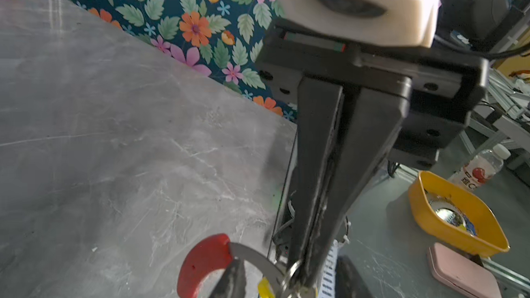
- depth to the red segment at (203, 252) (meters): 0.157
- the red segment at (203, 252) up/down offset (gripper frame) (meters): 0.047 down
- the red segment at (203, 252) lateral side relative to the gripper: left
